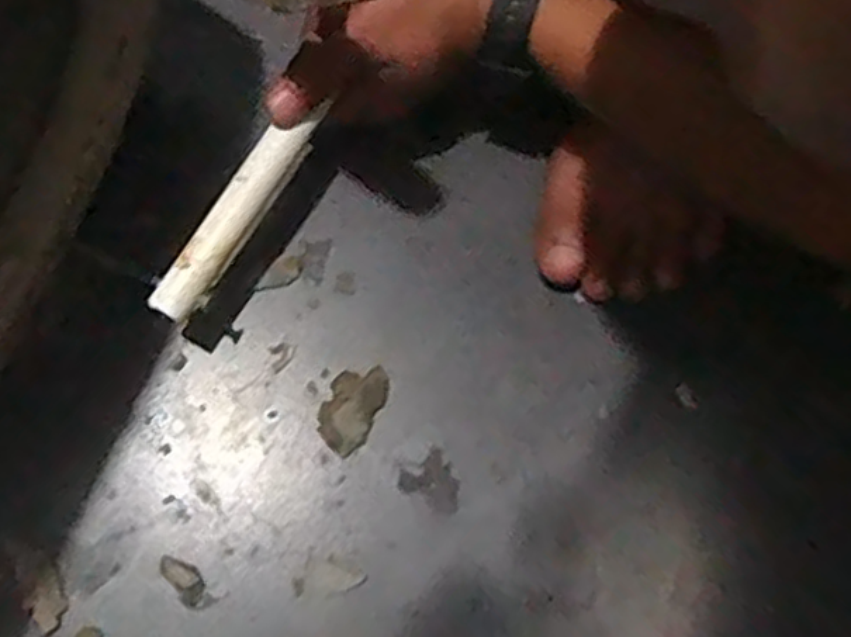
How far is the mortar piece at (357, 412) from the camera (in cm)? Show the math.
Edge pixels: (378, 365), (332, 452)
Actual size ≈ 4.9 cm
Size in the image = √((378 − 332)² + (452 − 365)²) = 98 px
Focal length ≈ 900 px
Distance = focal length × actual size ÷ size in the image = 900 × 4.9 ÷ 98 = 45.0 cm
